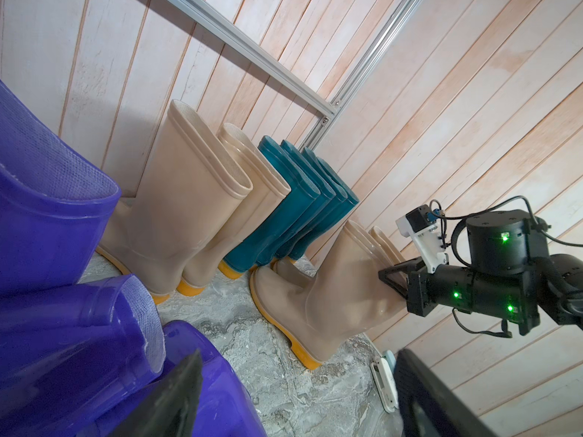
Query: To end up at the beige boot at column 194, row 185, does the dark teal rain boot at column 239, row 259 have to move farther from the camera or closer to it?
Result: Closer
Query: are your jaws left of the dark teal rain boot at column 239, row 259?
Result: Nope
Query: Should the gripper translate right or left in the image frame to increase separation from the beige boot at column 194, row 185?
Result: Right
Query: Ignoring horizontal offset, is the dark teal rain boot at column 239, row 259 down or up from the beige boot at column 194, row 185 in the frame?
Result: Down
